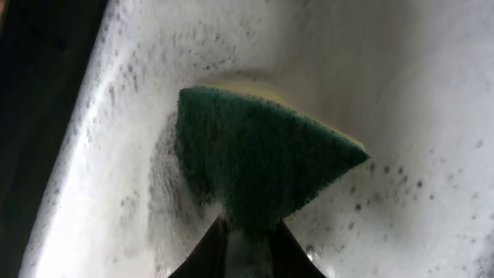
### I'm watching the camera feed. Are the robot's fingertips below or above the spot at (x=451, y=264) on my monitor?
In the picture, the robot's fingertips are above the spot at (x=451, y=264).

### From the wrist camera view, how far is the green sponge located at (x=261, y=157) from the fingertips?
I estimate 3.2 cm.

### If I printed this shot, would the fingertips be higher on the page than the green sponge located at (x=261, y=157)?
No.

